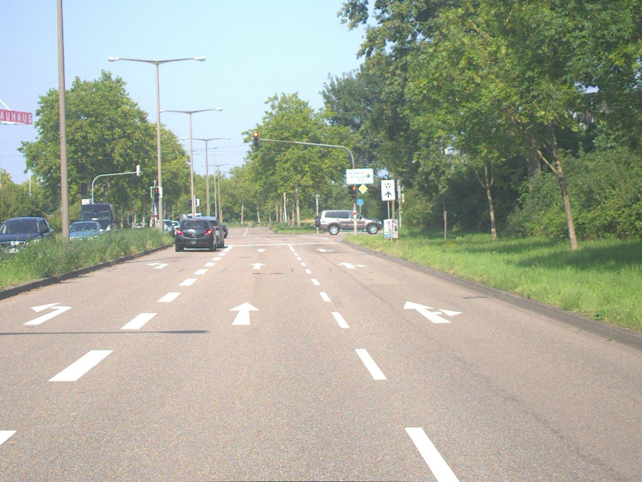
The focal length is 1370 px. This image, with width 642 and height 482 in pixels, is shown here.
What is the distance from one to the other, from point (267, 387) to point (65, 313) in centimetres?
961

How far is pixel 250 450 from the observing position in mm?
9069

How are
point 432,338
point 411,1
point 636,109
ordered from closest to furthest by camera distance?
1. point 432,338
2. point 636,109
3. point 411,1

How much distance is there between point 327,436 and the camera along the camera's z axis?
9.50 m

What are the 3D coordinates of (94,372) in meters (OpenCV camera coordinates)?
(-2.21, 1.27, 13.40)

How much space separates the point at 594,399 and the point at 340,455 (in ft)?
10.7

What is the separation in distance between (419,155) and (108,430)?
53194 mm

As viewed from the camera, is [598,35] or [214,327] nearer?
[214,327]

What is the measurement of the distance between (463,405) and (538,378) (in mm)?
2031

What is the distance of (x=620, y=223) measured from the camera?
42616 mm

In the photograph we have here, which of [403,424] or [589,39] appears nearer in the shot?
[403,424]

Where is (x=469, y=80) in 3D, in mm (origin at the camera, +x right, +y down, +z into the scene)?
(3930, -4217, 36457)

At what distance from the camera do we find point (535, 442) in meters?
9.28

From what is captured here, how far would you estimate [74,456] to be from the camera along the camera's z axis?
8820 mm

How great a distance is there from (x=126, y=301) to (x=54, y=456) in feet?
51.8

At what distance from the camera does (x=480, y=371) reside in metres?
13.4

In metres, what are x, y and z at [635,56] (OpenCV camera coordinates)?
(5.24, -3.06, 22.96)

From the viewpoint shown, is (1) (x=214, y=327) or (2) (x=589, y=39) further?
(2) (x=589, y=39)

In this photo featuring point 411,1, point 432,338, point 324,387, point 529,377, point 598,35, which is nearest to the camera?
point 324,387

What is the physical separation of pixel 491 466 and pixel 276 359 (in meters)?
6.45

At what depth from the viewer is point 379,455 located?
8.80 meters

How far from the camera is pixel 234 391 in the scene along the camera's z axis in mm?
12093

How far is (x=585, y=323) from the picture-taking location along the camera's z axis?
18667 millimetres
